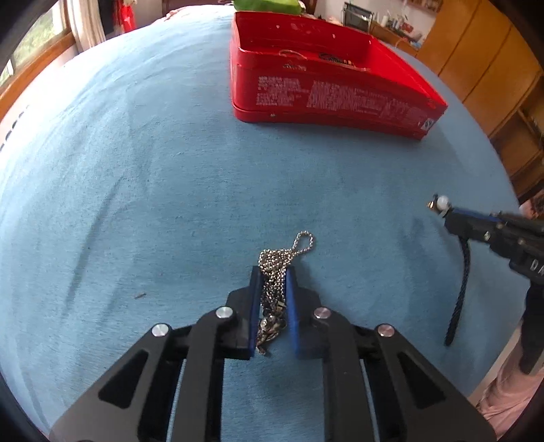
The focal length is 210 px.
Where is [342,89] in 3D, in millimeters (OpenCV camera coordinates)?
(58, -114, 144)

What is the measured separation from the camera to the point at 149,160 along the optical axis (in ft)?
0.465

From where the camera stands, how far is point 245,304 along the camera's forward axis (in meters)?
0.085

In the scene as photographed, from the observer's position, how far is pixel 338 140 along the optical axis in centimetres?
17.9

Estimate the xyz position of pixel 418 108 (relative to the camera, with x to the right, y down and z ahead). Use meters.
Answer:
(0.157, -0.125, 0.160)

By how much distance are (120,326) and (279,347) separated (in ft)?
0.339

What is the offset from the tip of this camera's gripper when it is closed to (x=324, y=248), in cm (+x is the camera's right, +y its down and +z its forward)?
(3.5, -1.8, 0.6)

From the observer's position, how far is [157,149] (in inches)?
5.77

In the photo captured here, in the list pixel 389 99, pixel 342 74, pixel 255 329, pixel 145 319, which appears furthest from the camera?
pixel 389 99

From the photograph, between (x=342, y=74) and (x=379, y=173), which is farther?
(x=379, y=173)

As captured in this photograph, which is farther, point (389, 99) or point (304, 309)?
point (389, 99)

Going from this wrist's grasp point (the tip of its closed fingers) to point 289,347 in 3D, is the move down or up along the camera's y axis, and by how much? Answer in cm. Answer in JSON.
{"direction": "down", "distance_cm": 3.9}

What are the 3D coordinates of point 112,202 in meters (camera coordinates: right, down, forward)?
(-0.122, -0.016, 0.124)

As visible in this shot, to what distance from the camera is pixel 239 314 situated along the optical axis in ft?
0.261

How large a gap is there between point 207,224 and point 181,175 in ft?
0.147

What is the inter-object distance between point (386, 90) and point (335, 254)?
0.514 feet

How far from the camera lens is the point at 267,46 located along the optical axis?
0.255 metres

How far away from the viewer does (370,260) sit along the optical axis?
0.139 m

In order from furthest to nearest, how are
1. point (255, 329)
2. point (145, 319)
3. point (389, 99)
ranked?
1. point (389, 99)
2. point (145, 319)
3. point (255, 329)

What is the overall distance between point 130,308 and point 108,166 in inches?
4.69

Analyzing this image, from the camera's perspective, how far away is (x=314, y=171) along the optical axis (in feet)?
0.524

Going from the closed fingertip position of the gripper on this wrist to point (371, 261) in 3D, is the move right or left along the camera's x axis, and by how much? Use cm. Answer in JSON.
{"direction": "right", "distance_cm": 7.2}

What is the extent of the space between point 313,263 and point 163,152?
143mm

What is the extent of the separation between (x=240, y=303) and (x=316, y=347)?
0.124 feet

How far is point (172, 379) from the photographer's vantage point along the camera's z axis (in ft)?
0.171

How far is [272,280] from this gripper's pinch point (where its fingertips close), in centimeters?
1.0

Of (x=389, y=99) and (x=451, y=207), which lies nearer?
(x=451, y=207)
